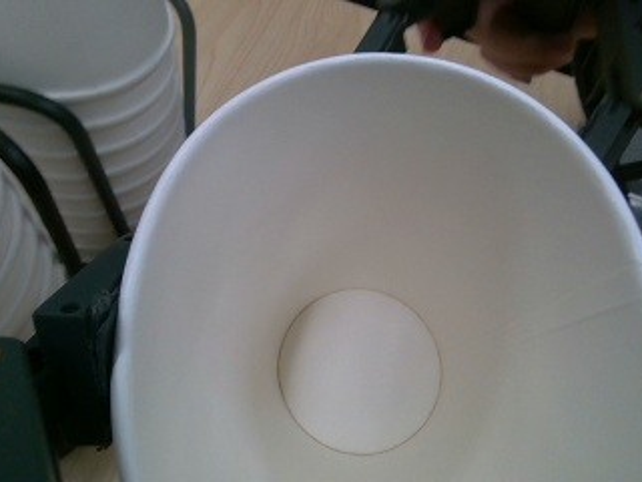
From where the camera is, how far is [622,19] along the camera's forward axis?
0.473ft

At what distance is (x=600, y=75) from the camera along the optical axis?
0.494ft

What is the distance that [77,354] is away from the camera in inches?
2.44

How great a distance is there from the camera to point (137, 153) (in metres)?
0.186

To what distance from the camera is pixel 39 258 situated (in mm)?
145

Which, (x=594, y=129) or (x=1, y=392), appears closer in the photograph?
(x=1, y=392)

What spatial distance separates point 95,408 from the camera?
6.6cm

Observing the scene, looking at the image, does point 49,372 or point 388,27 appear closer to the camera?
point 49,372

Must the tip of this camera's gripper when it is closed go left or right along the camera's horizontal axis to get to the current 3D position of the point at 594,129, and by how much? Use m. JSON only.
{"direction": "right", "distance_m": 0.082}

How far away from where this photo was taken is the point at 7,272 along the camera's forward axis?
0.406ft

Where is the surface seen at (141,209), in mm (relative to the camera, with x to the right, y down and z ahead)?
(-89, -15, 213)

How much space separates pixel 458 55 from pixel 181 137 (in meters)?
0.332

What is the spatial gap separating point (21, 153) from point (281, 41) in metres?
0.314

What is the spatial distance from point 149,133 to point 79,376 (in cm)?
14.2

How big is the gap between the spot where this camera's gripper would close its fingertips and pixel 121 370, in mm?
62

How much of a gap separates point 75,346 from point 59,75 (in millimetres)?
119

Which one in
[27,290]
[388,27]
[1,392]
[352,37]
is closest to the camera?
[1,392]

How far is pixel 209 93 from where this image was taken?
34.4 centimetres

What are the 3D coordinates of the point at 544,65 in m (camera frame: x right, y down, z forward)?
(0.095, -0.075, 0.186)

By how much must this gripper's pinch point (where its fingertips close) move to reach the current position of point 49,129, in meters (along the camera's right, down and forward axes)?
(-0.106, -0.042, 0.042)

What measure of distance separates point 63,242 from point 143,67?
0.072 metres

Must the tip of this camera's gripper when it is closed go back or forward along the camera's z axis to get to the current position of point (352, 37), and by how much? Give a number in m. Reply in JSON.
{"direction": "forward", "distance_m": 0.312}

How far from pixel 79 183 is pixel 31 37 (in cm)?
6.4

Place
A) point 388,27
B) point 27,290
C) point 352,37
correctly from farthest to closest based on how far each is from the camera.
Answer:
point 352,37 → point 388,27 → point 27,290

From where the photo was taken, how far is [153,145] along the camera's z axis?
0.631ft

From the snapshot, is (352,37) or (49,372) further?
(352,37)

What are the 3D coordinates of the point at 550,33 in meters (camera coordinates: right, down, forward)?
(0.093, -0.084, 0.178)
